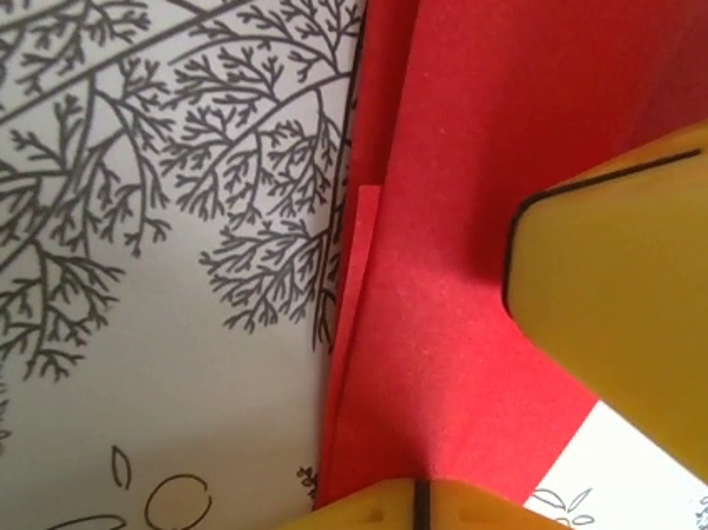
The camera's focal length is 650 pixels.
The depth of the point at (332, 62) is 7.6 centimeters.
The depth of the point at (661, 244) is 5.8 centimeters.
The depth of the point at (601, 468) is 12.1 centimeters.
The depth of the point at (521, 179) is 9.1 centimeters.
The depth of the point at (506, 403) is 10.0 centimeters.
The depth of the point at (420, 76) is 8.0 centimeters.
